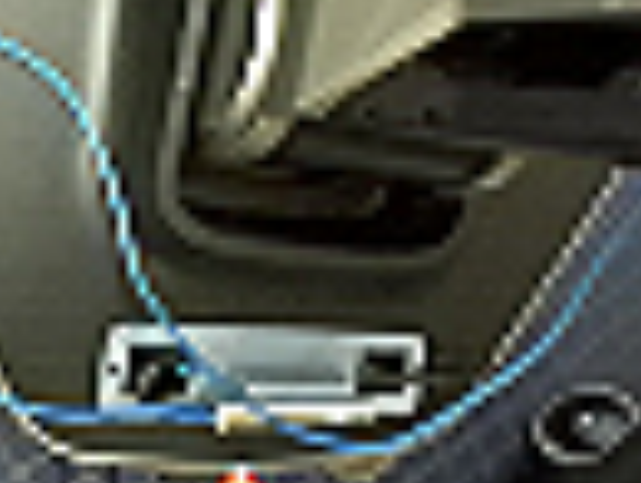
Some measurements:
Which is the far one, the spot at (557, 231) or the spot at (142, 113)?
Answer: the spot at (557, 231)
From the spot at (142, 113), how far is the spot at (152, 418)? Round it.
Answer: 16 centimeters
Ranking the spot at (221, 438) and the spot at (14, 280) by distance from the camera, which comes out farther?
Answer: the spot at (221, 438)
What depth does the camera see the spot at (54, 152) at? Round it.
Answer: 43 centimeters
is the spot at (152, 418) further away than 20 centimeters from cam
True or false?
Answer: true
